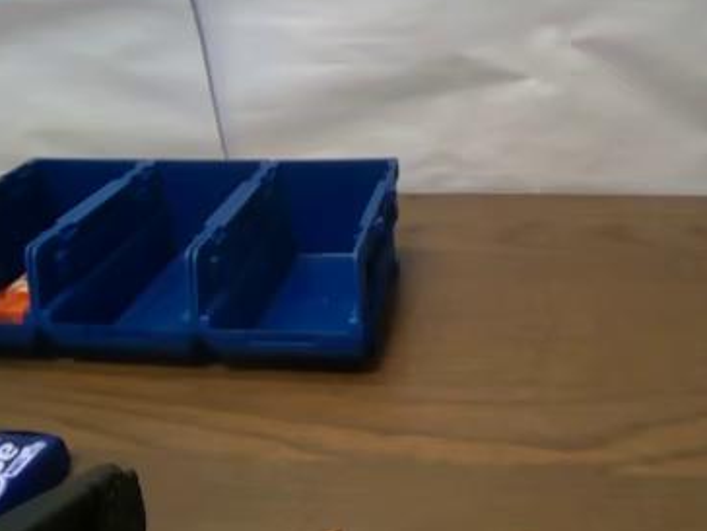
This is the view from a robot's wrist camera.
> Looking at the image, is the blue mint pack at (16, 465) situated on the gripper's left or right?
In this image, the blue mint pack at (16, 465) sits on the gripper's left.
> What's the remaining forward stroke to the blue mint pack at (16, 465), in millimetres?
The fingertips would draw even with the blue mint pack at (16, 465) after a forward move of 142 millimetres.
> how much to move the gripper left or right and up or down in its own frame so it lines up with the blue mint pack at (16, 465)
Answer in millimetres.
To center the blue mint pack at (16, 465) on the tool axis, the gripper moves 204 millimetres to the left and 145 millimetres down.
